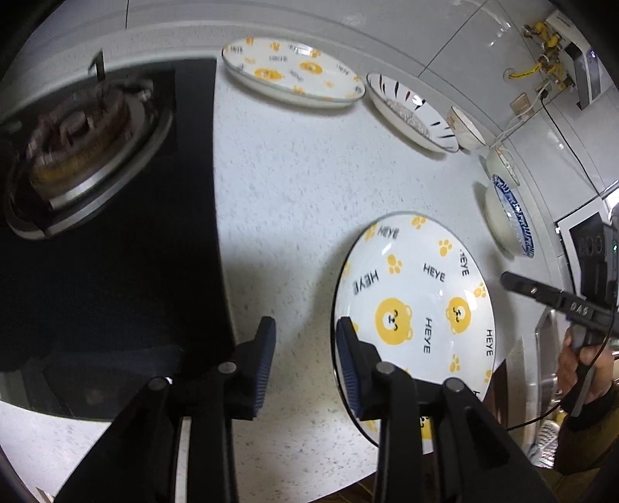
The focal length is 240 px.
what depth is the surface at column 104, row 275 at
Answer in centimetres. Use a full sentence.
Measured from the camera, the surface at column 104, row 275 is 11.8 cm away.
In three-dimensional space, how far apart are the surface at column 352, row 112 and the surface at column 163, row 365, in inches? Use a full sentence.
The distance of the surface at column 352, row 112 from the surface at column 163, row 365 is about 14.2 in.
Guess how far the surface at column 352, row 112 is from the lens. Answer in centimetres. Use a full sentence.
From where the picture was taken, the surface at column 352, row 112 is about 28.8 cm away.
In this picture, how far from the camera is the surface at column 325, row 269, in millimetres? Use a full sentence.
Along the camera's viewing axis, the surface at column 325, row 269 is 184 mm out.
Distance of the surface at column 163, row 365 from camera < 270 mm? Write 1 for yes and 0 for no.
1
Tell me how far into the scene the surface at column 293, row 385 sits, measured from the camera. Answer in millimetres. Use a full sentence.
The surface at column 293, row 385 is at a depth of 145 mm.
